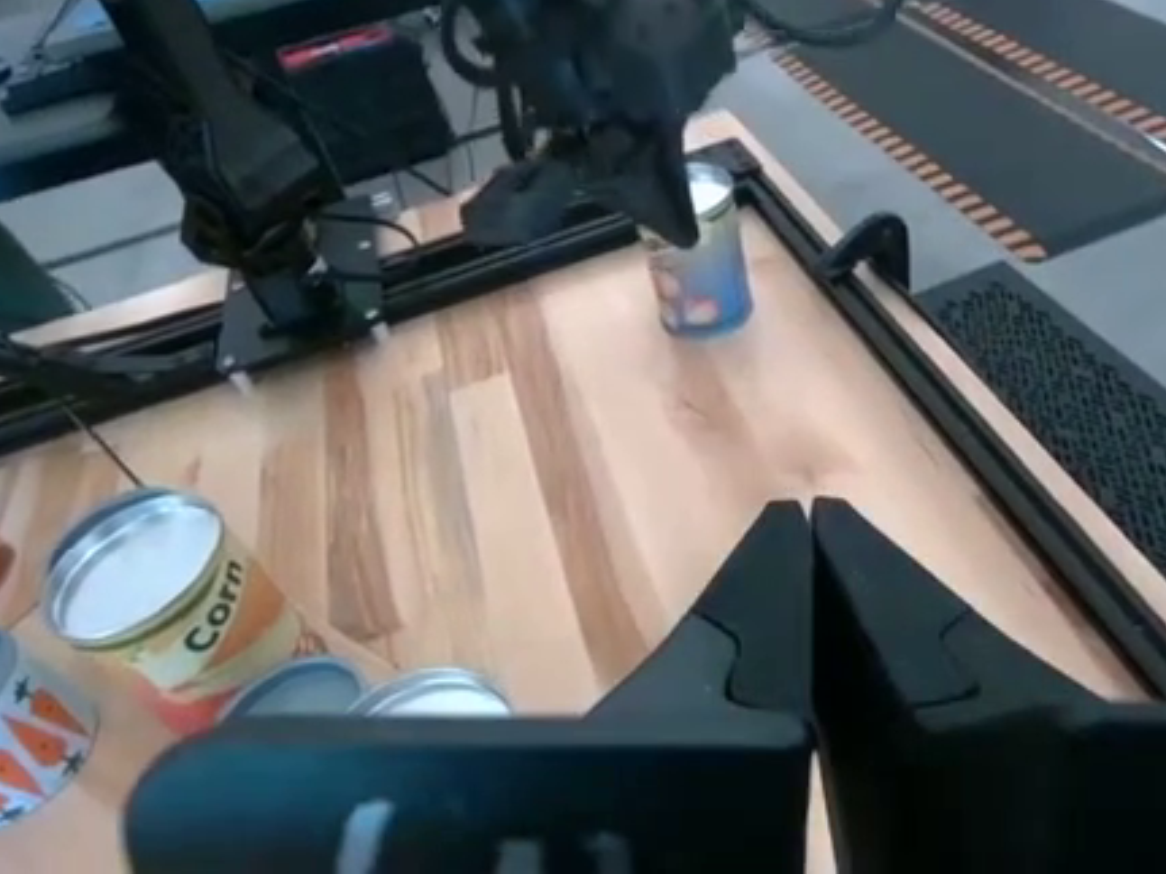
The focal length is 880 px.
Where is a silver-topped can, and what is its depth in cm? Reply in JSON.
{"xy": [696, 274], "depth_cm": 57.9}
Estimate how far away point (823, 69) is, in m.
2.934
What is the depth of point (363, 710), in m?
0.279
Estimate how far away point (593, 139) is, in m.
0.414
